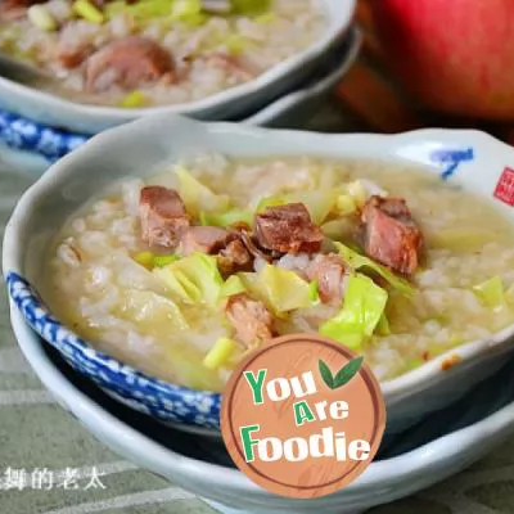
The longest measurement of the browned meat chunk near (127, 64) is around 27 mm.
